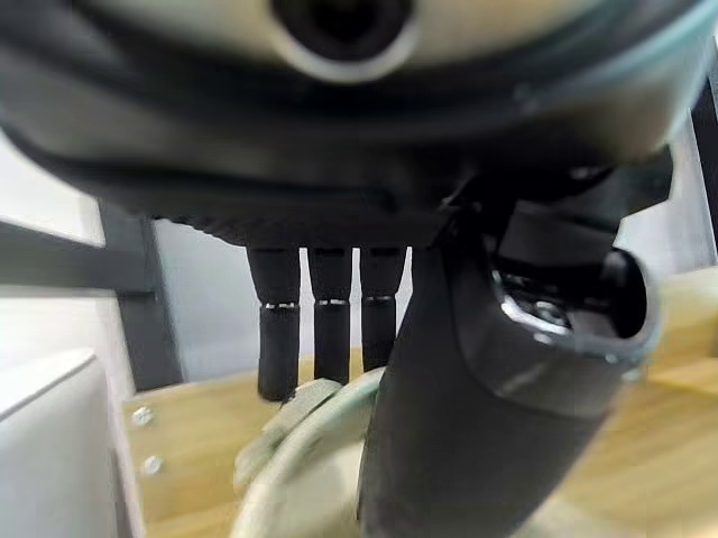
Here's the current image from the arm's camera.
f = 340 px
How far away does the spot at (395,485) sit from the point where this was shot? Approximately 8 cm
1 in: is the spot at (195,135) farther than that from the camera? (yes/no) Yes
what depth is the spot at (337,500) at Approximately 14 cm
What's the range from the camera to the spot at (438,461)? Approximately 7 cm
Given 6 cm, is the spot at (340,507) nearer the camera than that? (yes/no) No
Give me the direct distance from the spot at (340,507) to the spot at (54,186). Approximately 50 cm
